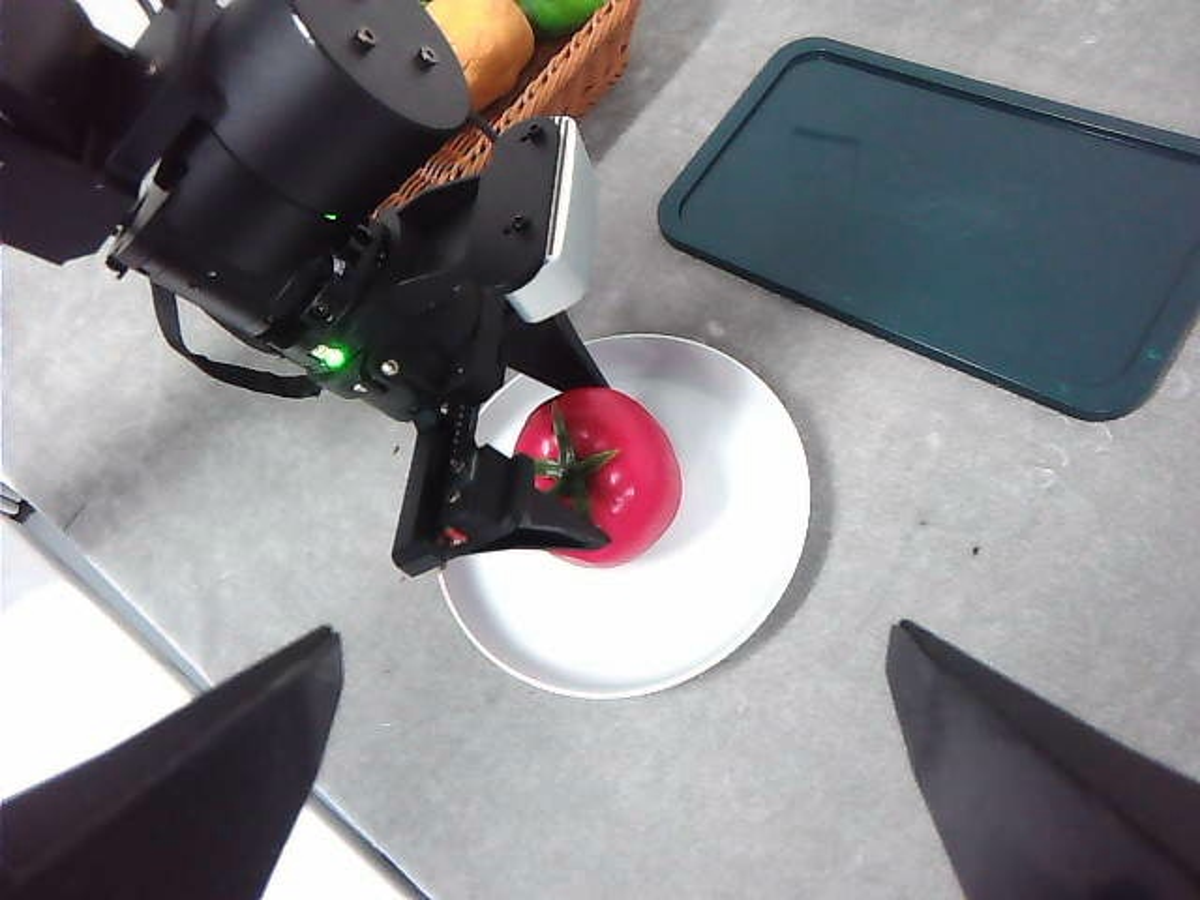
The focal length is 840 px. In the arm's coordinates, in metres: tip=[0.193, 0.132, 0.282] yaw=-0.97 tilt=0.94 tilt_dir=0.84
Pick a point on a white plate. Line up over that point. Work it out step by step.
White plate: pixel (640, 627)
Where the gripper would land: (804, 838)
Gap right in the picture ~ -0.064 m
Gap up in the picture ~ 0.087 m
Picture right, in the arm's axes = (cos(yaw), sin(yaw)) = (cos(-0.97), sin(-0.97)) = (0.565, -0.825)
Picture up, in the arm's axes = (-sin(yaw), cos(yaw)) = (0.825, 0.565)
Move = gap right * picture right + gap up * picture up = -0.064 * (0.565, -0.825) + 0.087 * (0.825, 0.565) = (0.036, 0.102) m
New position = tip + move = (0.193, 0.132) + (0.036, 0.102) = (0.229, 0.234) m
Distance to move = sqrt(0.036**2 + 0.102**2) = 0.108 m
Lined up already (within 0.02 m)? 0.108 >= 0.02, so no
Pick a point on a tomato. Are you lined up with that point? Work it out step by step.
Tomato: pixel (619, 477)
Where the gripper would land: (804, 838)
Gap right in the picture ~ -0.057 m
Gap up in the picture ~ 0.135 m
Picture right, in the arm's axes = (cos(yaw), sin(yaw)) = (cos(-0.97), sin(-0.97)) = (0.565, -0.825)
Picture up, in the arm's axes = (-sin(yaw), cos(yaw)) = (0.825, 0.565)
Move = gap right * picture right + gap up * picture up = -0.057 * (0.565, -0.825) + 0.135 * (0.825, 0.565) = (0.079, 0.123) m
New position = tip + move = (0.193, 0.132) + (0.079, 0.123) = (0.272, 0.255) m
Distance to move = sqrt(0.079**2 + 0.123**2) = 0.146 m
Lined up (within 0.02 m)? 0.146 >= 0.02, so no
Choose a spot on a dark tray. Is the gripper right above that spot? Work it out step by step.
Dark tray: pixel (1005, 233)
Where the gripper would land: (804, 838)
Gap right in the picture ~ 0.129 m
Gap up in the picture ~ 0.274 m
Picture right, in the arm's axes = (cos(yaw), sin(yaw)) = (cos(-0.97), sin(-0.97)) = (0.565, -0.825)
Picture up, in the arm's axes = (-sin(yaw), cos(yaw)) = (0.825, 0.565)
Move = gap right * picture right + gap up * picture up = 0.129 * (0.565, -0.825) + 0.274 * (0.825, 0.565) = (0.299, 0.048) m
New position = tip + move = (0.193, 0.132) + (0.299, 0.048) = (0.492, 0.180) m
Distance to move = sqrt(0.299**2 + 0.048**2) = 0.303 m
Lined up (within 0.02 m)? 0.303 >= 0.02, so no
